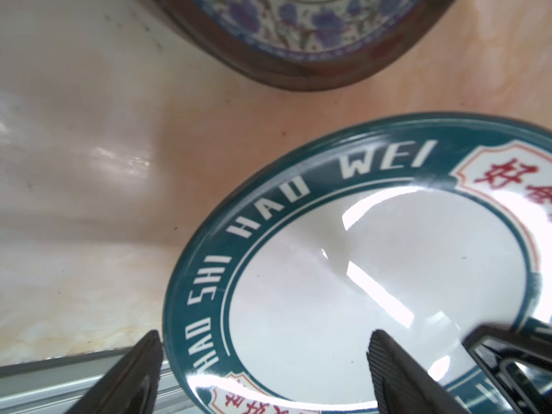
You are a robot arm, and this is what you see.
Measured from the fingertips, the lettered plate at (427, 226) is 7.3 cm away.
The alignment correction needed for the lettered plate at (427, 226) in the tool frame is 6.1 cm right and 3.5 cm up.
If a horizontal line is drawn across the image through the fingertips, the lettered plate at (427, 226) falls above it.
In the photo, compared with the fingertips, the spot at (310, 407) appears lower.
